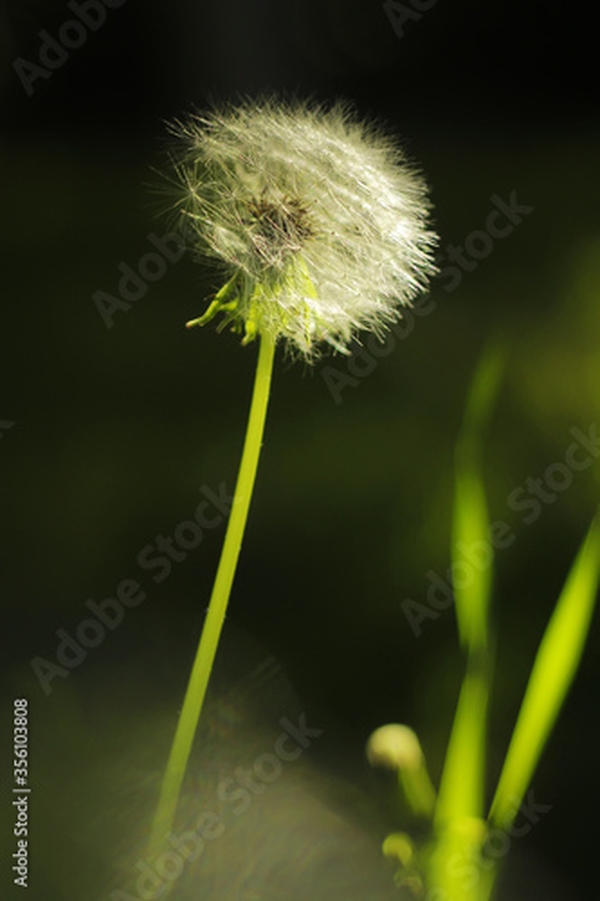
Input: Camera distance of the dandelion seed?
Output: 15.8 cm
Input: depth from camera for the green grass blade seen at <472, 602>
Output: 19.5 cm
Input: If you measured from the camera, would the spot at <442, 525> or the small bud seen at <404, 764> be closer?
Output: the small bud seen at <404, 764>
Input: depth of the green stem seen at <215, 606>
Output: 16.0 cm
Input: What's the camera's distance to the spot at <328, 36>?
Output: 19.9 cm
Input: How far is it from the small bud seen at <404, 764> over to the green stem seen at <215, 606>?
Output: 4.1 cm
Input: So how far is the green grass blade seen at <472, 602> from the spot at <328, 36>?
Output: 11.6 cm
